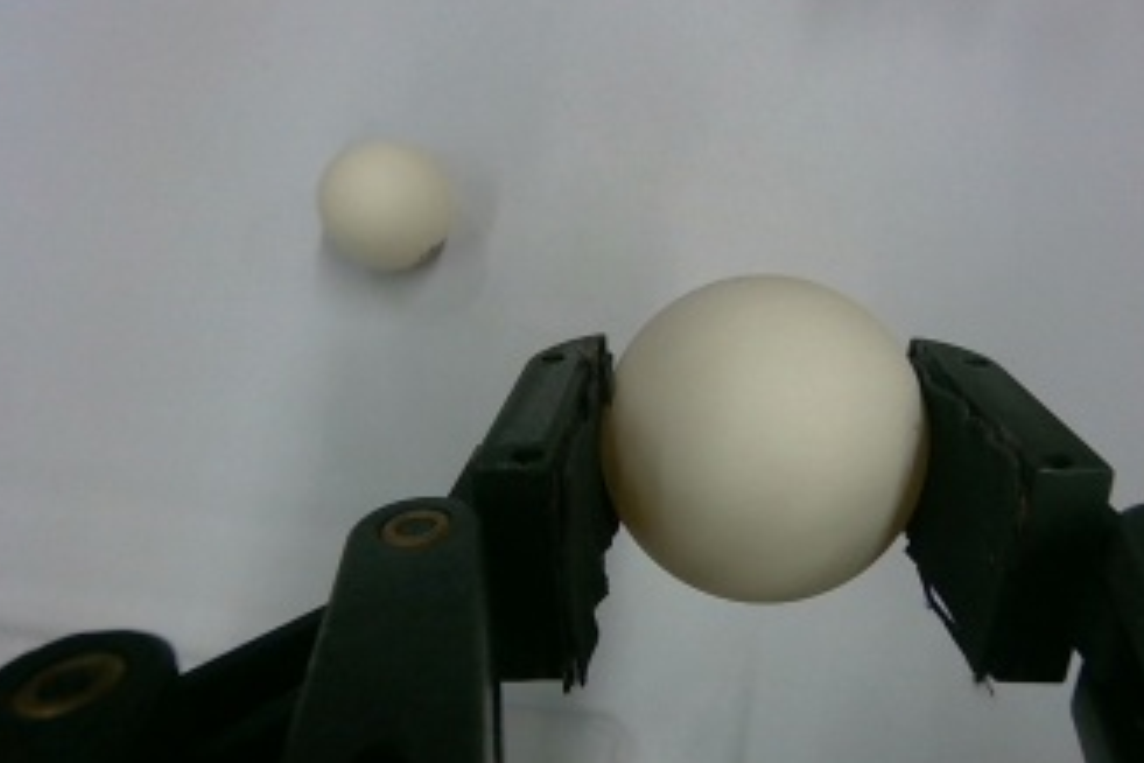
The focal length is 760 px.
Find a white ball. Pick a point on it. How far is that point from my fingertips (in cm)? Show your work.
Where the fingertips would meet: at (750, 425), depth ≈ 11.4 cm
White ball: at (764, 432), depth ≈ 7.3 cm
Forward = object depth − fingertip depth = 7.3 − 11.4 = -4.1 cm
Right of the fingertips ≈ -0.2 cm
Down from the fingertips ≈ -0.2 cm
Distance = √(forward² + right² + down²) = √((-4.1)² + (-0.2)² + (-0.2)²) = 4.1 cm
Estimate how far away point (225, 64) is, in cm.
26.8
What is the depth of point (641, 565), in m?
0.247
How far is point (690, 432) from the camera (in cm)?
7.4
